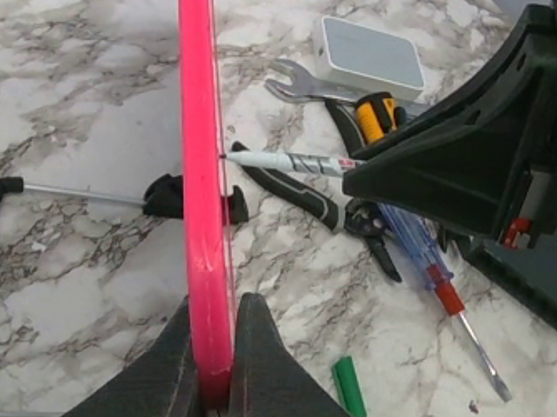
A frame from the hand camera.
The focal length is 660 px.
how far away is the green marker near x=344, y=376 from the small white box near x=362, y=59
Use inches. Looks like 11.9 inches.
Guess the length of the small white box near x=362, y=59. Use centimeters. Maybe 10.7 centimeters.
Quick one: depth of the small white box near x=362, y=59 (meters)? That's 0.595 meters.
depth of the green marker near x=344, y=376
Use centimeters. I'd say 43.2 centimeters.
